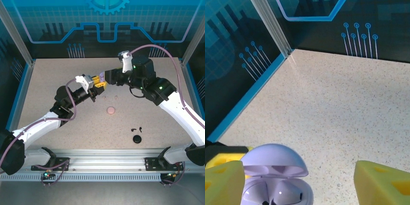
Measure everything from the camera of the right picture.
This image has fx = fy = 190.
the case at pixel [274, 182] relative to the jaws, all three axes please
0.6 inches left; 1.0 inches down; 0.5 inches forward
